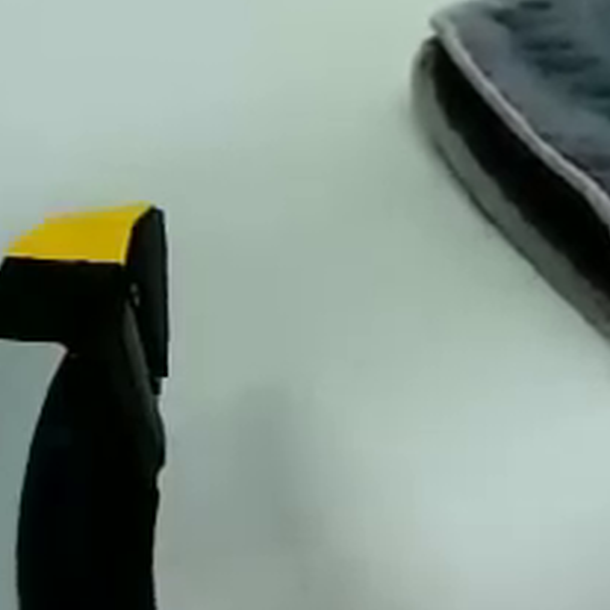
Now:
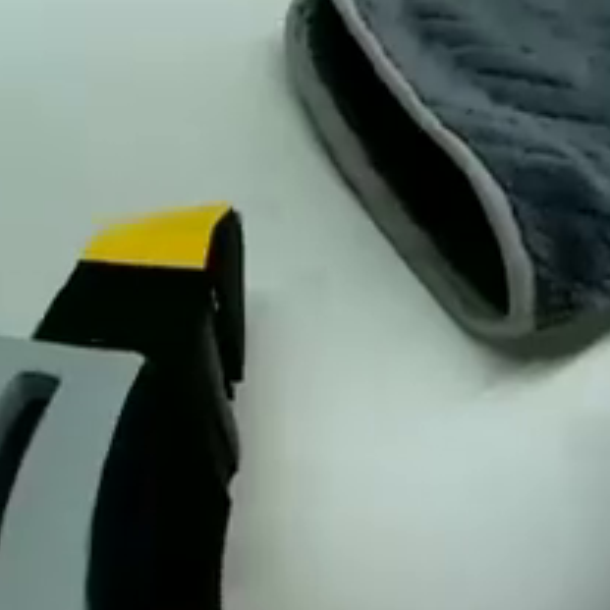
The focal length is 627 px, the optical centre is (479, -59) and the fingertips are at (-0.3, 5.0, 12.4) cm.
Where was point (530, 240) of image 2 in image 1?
out of view
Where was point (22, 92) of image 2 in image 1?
[173, 180]
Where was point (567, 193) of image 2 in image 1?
out of view
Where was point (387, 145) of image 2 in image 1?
[517, 179]
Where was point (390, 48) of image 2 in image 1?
[507, 90]
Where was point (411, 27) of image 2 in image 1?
[526, 62]
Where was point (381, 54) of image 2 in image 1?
[500, 98]
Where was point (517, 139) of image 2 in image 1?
out of view
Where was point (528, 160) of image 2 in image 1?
out of view
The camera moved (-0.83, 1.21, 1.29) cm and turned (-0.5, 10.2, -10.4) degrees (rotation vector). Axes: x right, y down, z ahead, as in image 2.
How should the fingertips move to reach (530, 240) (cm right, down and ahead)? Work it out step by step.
In image 1: out of view, so can't triangulate
Estimated depth: about 13.0 cm
Right of the camera: about 1.1 cm
Down from the camera: about 6.8 cm
From the fingertips = (right, down, depth) - fingertips = (1.1, 6.8, 13.0) - (-0.3, 5.0, 12.4) = (1.4, 1.8, 0.6) cm
Is that point where the fingertips would close? maybe
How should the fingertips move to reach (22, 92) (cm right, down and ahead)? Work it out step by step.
In image 1: (173, 180)
Lens distortion: too large to triangulate
Estimated depth: about 16.4 cm
Right of the camera: about -15.3 cm
Down from the camera: about 5.1 cm
From the fingertips = (right, down, depth) - fingertips = (-15.3, 5.1, 16.4) - (-0.3, 5.0, 12.4) = (-15.0, 0.1, 4.0) cm
Is that point where the fingertips would close? no
